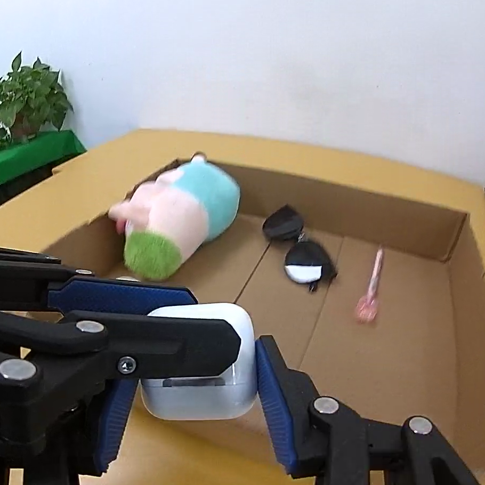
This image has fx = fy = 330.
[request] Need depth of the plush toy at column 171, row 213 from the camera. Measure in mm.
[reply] roughly 351 millimetres
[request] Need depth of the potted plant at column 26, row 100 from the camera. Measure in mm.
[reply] roughly 998 millimetres
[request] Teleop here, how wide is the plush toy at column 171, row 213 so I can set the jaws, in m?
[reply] roughly 0.097 metres
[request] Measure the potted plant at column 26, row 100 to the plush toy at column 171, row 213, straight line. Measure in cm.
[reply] roughly 102.7 centimetres
